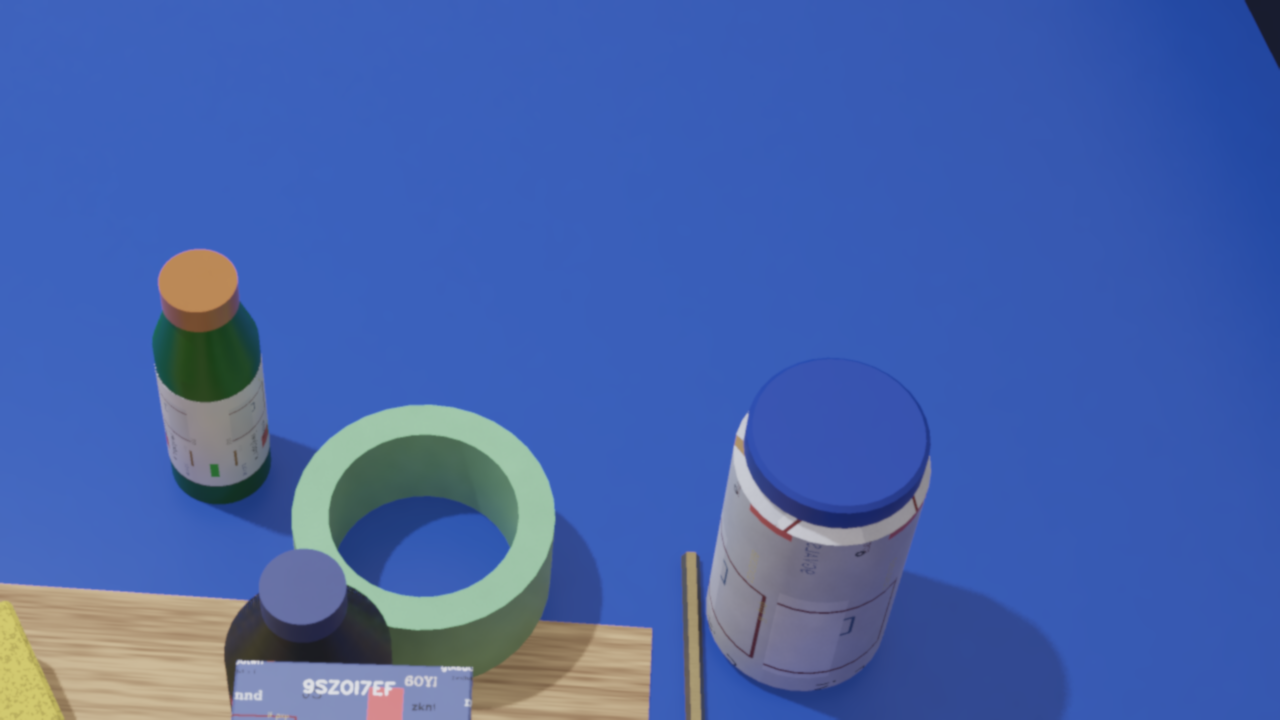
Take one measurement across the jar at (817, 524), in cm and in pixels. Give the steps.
True size ~ 7.2 cm
Edge pixels: (723, 505), (910, 543)
Size in the image = sqrt((910 - 723)**2 + (543 - 505)**2) = 191 px
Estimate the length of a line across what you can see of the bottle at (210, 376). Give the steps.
True size ~ 4.1 cm
Edge pixels: (158, 384), (262, 369)
Size in the image = sqrt((262 - 158)**2 + (384 - 369)**2) = 105 px
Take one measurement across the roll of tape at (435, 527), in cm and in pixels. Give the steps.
True size ~ 11.3 cm
Edge pixels: (349, 426), (528, 637)
Size in the image = sqrt((528 - 349)**2 + (637 - 426)**2) = 277 px
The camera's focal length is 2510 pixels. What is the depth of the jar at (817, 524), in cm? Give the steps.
Depth = focal length * true size / size in the image = 2510 * 7.2 / 191 = 94.6 cm
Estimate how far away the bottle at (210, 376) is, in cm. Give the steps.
Depth = focal length * true size / size in the image = 2510 * 4.1 / 105 = 98.0 cm
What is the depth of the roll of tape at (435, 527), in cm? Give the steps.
Depth = focal length * true size / size in the image = 2510 * 11.3 / 277 = 102.4 cm
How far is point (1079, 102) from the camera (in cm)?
121.9
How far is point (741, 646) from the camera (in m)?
1.01
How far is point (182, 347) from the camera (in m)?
0.97
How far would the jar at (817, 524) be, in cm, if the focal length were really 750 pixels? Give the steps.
Depth = focal length * true size / size in the image = 750 * 7.2 / 191 = 28.3 cm
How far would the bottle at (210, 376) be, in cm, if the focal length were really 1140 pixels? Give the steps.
Depth = focal length * true size / size in the image = 1140 * 4.1 / 105 = 44.5 cm
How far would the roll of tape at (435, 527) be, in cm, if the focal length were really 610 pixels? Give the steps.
Depth = focal length * true size / size in the image = 610 * 11.3 / 277 = 24.9 cm
